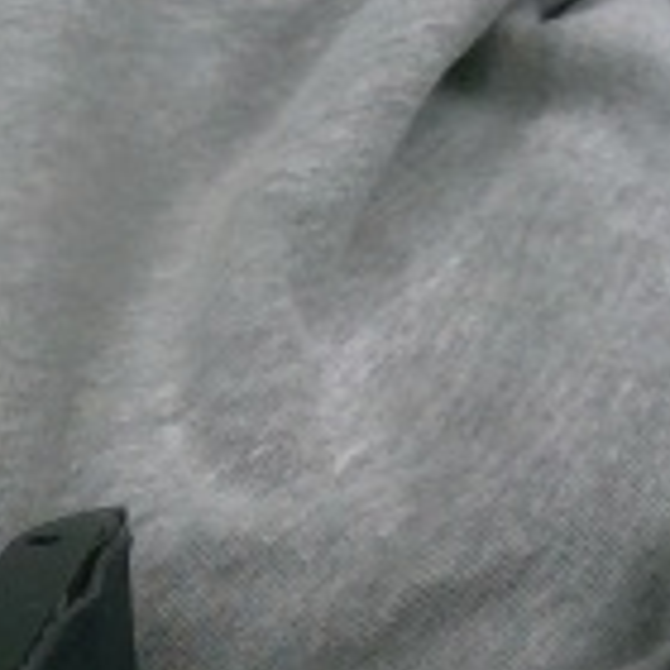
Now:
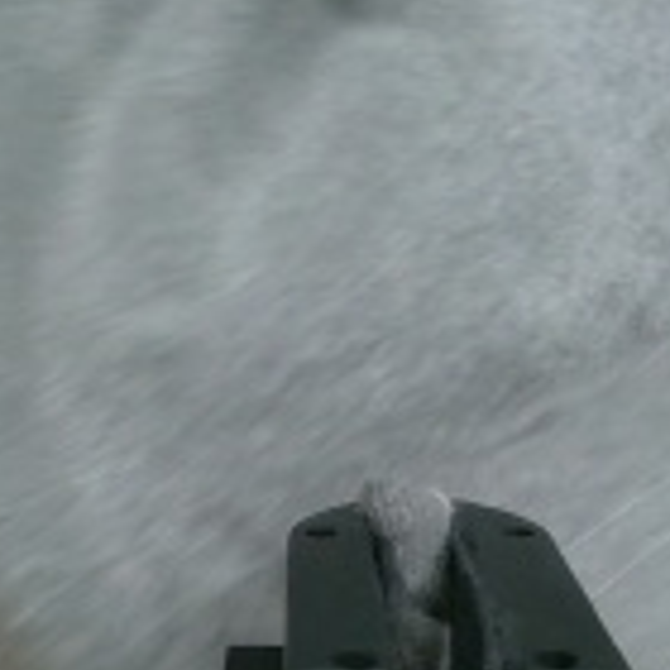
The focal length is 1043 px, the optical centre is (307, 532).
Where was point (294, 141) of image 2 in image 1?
[480, 262]
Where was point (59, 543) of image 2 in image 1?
out of view
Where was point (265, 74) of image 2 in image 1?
[456, 171]
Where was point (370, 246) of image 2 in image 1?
[565, 420]
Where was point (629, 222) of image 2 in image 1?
out of view
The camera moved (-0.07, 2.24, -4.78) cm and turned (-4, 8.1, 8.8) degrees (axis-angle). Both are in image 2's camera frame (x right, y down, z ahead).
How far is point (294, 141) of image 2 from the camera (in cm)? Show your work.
In image 1: (480, 262)
Lens distortion: small
With the camera's turn undone = (480, 262) rotated by (4, -8.1, -8.8) degrees = (284, 174)
Shift in y = 174 − 141 = 33 px
Pixels from centre = 174 − 532 = -358 px
Depth = (focal length × move down − pixels from centre × move ahead) ÷ shift = (1043 × 2.24 − (-358) × (-4.78)) ÷ 33 = (2336.32 − 1711.24) ÷ 33 = 625.08 ÷ 33 = 18.9 cm
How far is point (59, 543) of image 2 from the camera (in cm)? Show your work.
In image 1: out of view, so can't triangulate
Estimated depth ≈ 13.3 cm
